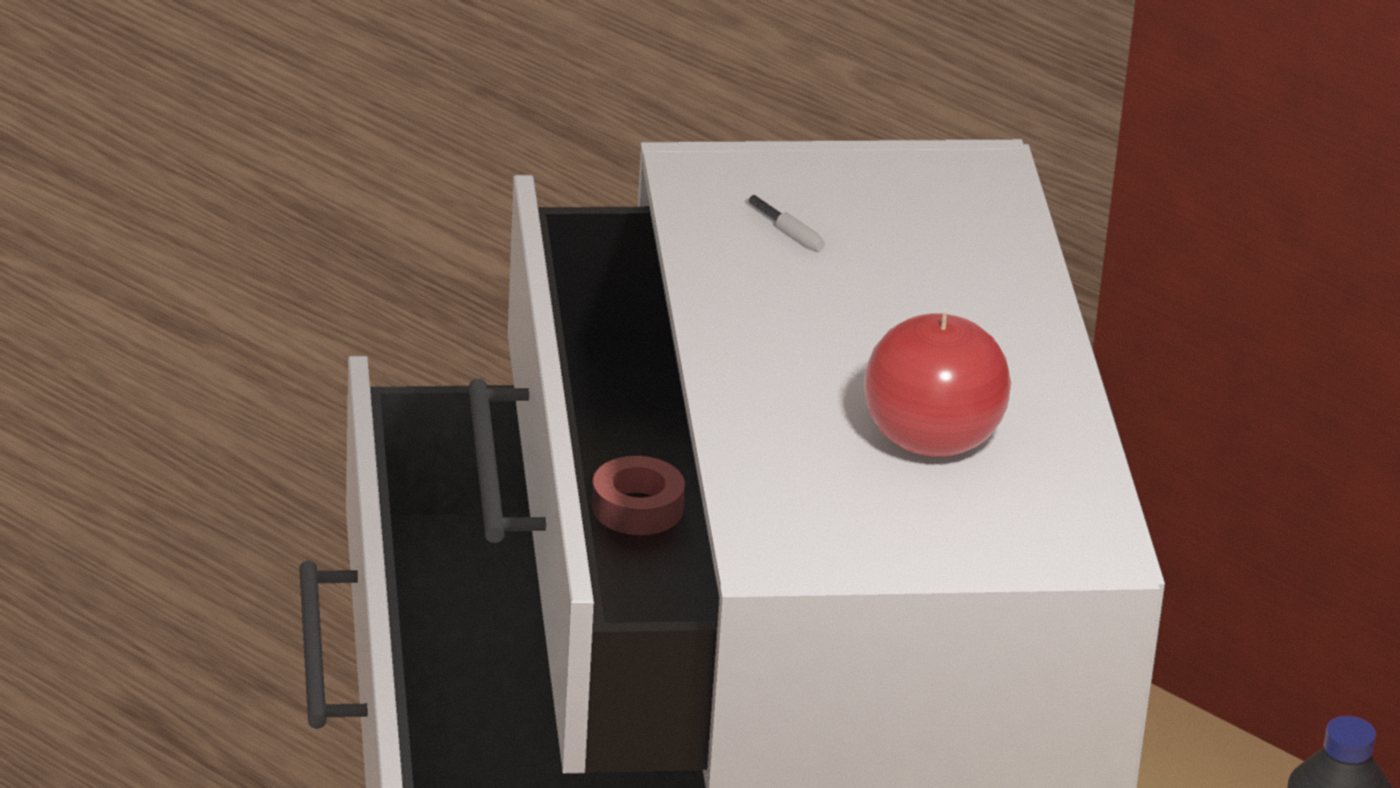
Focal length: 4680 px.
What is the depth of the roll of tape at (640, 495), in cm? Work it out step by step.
Real size ≈ 5.4 cm
Opposite edges: (593, 493), (683, 497)
Size in the image = √((683 - 593)² + (497 - 493)²) = 90 px
Distance = focal length · real size / size in the image = 4680 · 5.4 / 90 = 280.8 cm
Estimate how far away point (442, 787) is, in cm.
279.9
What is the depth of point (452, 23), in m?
5.38
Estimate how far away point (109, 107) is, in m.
5.18
